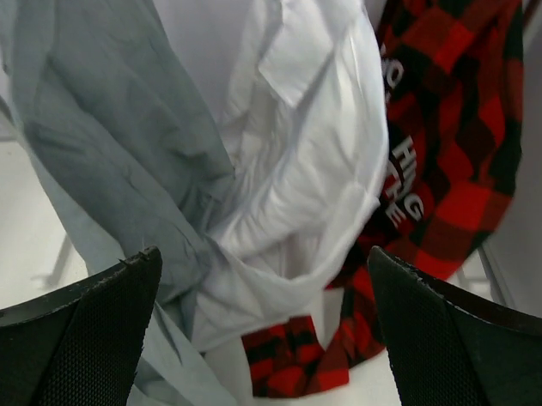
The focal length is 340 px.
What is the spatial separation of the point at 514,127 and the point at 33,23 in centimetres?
34.2

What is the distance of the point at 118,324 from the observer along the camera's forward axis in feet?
0.35

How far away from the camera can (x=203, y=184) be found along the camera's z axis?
1.575 ft

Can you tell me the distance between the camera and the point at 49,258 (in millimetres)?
554

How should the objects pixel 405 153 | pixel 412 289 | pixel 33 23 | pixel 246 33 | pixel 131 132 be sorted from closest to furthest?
pixel 412 289
pixel 33 23
pixel 131 132
pixel 405 153
pixel 246 33

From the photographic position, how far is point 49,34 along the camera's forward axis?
0.819 feet

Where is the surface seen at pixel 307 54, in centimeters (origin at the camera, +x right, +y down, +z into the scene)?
(3.0, -12.3, 27.9)

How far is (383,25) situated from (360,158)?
0.37 meters

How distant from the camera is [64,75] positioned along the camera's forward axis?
26.4 centimetres

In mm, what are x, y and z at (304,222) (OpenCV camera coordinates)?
(35, 21, 353)

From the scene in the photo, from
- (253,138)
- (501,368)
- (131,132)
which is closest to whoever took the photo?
(501,368)

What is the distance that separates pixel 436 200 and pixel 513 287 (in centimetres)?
27.6

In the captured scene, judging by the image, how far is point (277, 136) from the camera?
45.7 centimetres

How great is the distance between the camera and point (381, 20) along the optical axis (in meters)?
0.52

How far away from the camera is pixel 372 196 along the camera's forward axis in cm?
23.0

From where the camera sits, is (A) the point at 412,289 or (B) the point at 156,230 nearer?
(A) the point at 412,289

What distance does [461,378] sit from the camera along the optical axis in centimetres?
7.7

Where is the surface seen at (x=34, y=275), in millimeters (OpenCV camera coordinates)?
(-391, 121, 550)

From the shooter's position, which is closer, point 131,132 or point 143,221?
point 143,221

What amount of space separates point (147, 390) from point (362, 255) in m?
0.33

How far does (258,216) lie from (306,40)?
0.19m

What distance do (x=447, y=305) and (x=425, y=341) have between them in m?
0.02

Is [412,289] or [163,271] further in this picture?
[163,271]
